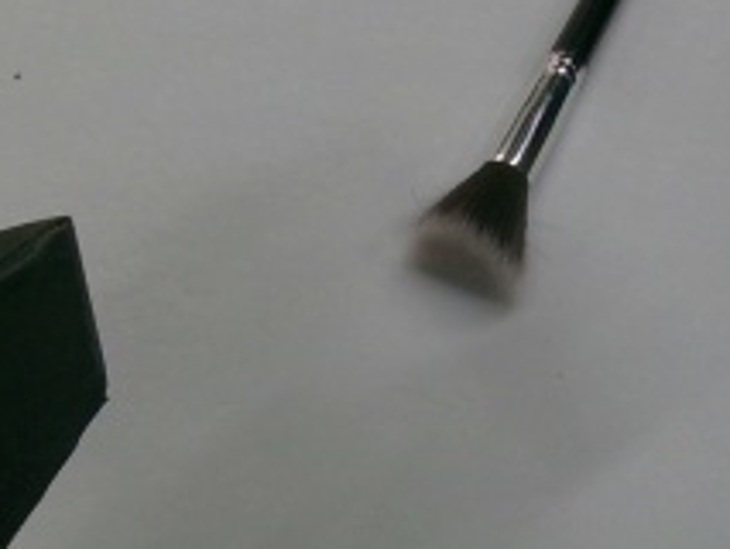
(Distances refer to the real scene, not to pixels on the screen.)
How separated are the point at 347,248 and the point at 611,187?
0.074 metres

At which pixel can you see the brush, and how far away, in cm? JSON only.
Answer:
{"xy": [526, 128], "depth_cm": 20.7}

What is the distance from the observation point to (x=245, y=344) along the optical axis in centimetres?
17.6

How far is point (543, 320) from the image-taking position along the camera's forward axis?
0.180m

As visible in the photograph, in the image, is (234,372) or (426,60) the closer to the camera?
(234,372)

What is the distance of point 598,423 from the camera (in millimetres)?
167

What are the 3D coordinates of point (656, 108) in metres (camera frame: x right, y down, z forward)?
(0.085, -0.048, 0.213)

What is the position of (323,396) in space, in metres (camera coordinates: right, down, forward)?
(-0.009, 0.028, 0.170)

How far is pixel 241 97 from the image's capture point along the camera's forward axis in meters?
0.212

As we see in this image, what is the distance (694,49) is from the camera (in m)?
0.224

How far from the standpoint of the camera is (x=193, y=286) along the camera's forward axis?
0.183 m

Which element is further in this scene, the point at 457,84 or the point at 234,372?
the point at 457,84

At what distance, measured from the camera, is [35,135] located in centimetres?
20.5

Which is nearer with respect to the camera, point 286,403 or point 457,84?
point 286,403

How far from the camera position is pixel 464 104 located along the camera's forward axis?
8.37 inches

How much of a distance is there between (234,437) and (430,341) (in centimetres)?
5.0

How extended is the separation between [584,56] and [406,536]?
148mm
